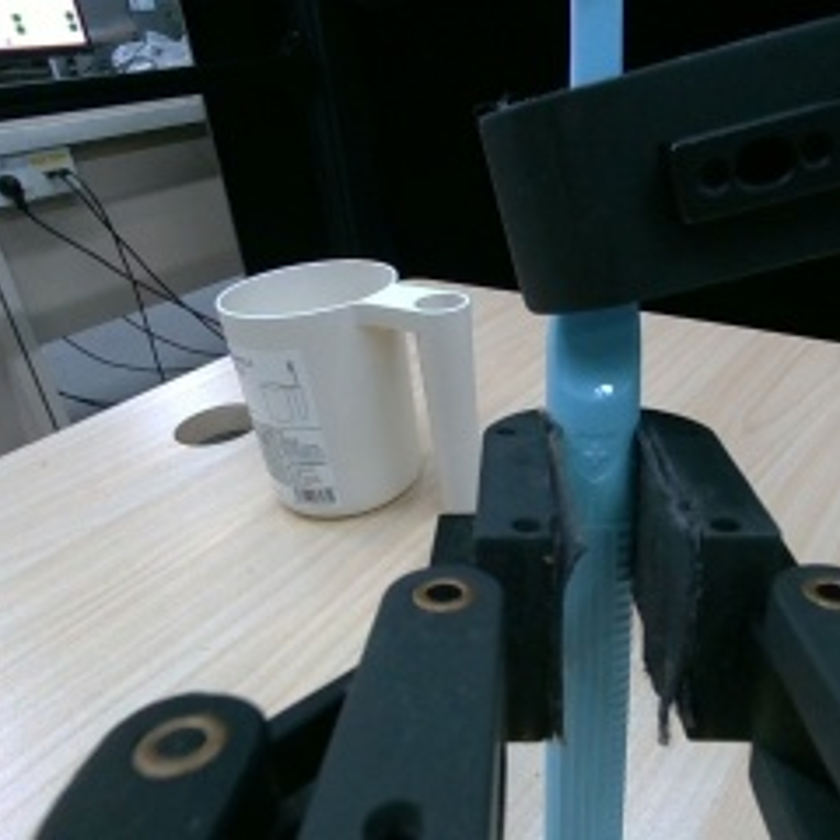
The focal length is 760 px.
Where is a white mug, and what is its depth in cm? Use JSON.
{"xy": [316, 316], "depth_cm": 29.0}
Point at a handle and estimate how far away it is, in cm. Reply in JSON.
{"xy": [425, 309], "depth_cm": 28.7}
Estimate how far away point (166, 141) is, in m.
1.515
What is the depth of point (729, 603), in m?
0.075
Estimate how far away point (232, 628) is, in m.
0.282
